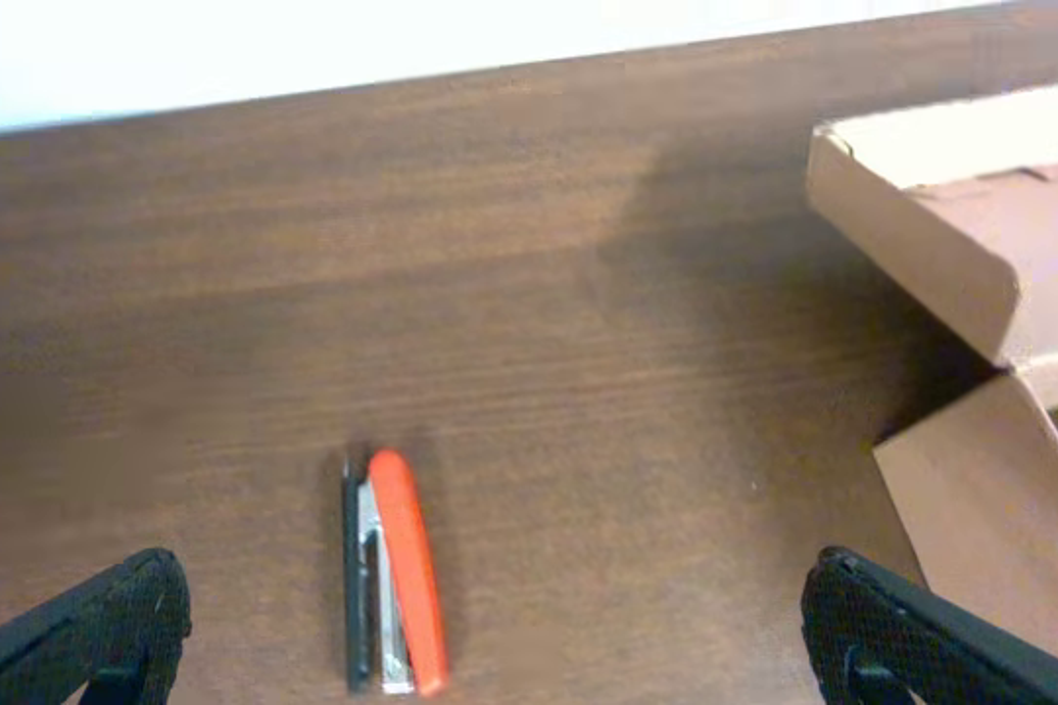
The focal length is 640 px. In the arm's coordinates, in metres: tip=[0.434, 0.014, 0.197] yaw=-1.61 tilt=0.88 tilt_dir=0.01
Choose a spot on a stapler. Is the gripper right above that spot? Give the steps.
Stapler: at (388, 584)
Spot straight below the gripper: (523, 619)
Offset right in the picture ~ -0.060 m
Offset up in the picture ~ 0.014 m
Picture right, in the arm's axes = (cos(yaw), sin(yaw)) = (cos(-1.61), sin(-1.61)) = (-0.039, -0.999)
Picture up, in the arm's axes = (-sin(yaw), cos(yaw)) = (0.999, -0.039)
Move = offset right * picture right + offset up * picture up = -0.060 * (-0.039, -0.999) + 0.014 * (0.999, -0.039) = (0.016, 0.059) m
Goal = tip + move = (0.434, 0.014) + (0.016, 0.059) = (0.450, 0.073) m
Length of the move = sqrt(0.016**2 + 0.059**2) = 0.061 m
Lined up (within 0.02 m)? 0.061 >= 0.02, so no
